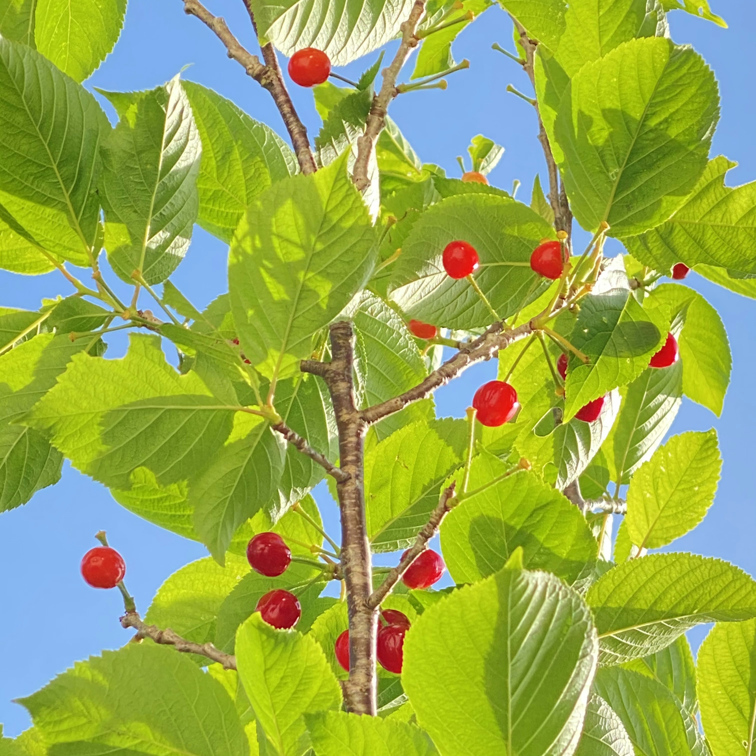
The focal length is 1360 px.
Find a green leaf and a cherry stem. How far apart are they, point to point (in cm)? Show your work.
Green leaf: pixel (298, 264), depth ≈ 52.7 cm
Cherry stem: pixel (469, 446), depth ≈ 53.5 cm
Gap across the image ≈ 9.8 cm
Depth gap = 53.5 - 52.7 = 0.8 cm
Total distance = √(gap across the image² + depth gap²) = √(9.8² + 0.8²) = 9.8 cm
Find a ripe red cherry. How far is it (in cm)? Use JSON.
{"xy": [495, 403], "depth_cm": 61.3}
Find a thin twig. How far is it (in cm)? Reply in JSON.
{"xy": [416, 547], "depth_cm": 51.1}
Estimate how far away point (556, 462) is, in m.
0.68
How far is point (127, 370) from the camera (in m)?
0.55
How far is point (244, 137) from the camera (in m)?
0.66
